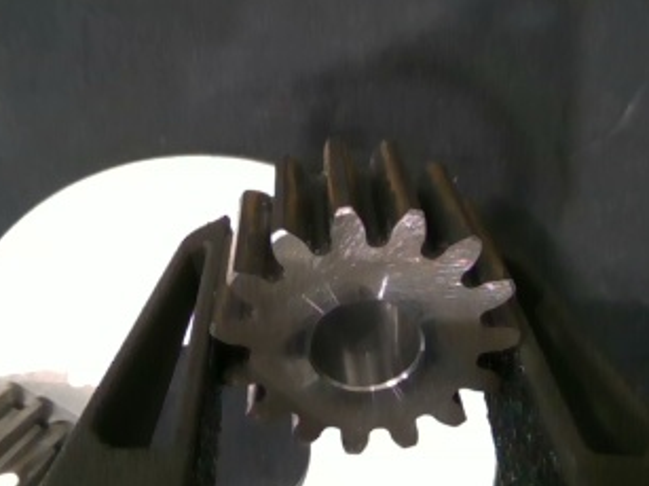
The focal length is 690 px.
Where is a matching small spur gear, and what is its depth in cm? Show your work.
Location: (358, 315)
Opposite edges: (291, 161), (416, 418)
Size in the image = √((416 − 291)² + (418 − 161)²) = 286 px
Physical size ≈ 4.3 cm
Distance = focal length × physical size ÷ size in the image = 690 × 4.3 ÷ 286 = 10.4 cm
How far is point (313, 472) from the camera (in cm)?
16.8
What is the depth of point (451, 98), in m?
0.15
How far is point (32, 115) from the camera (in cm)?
15.9
